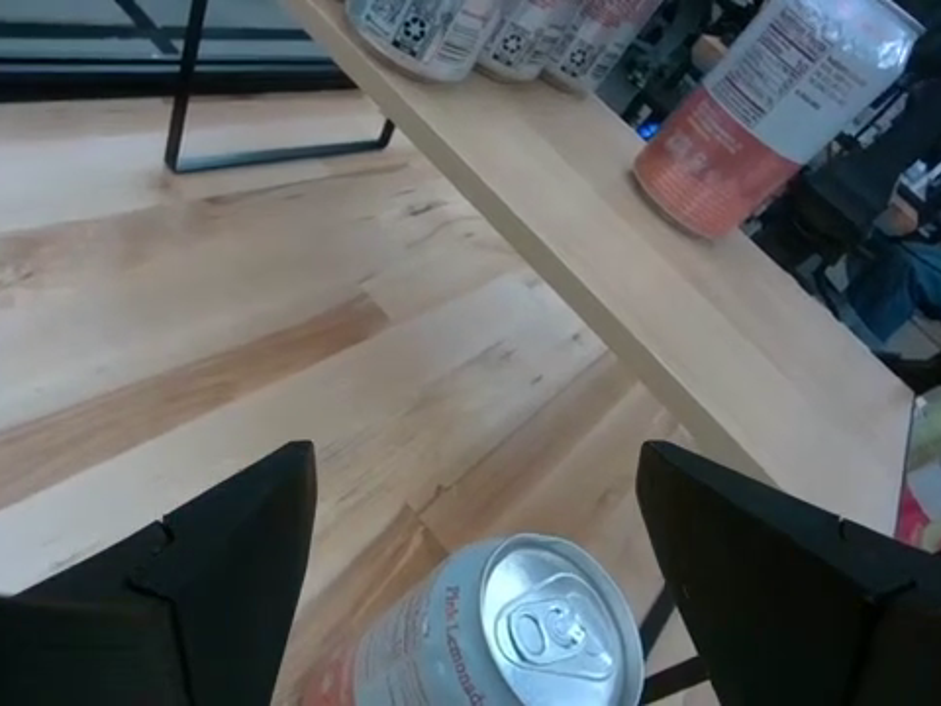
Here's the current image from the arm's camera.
Straight-line from the fingertips, is the Diet Coke can at column 602, row 40 further than 60 cm away?
nope
right or left: where does the Diet Coke can at column 602, row 40 have to go to get to the silver can at column 424, row 32?
left
robot gripper, reach the silver can at column 424, row 32: which vertical image direction?
up
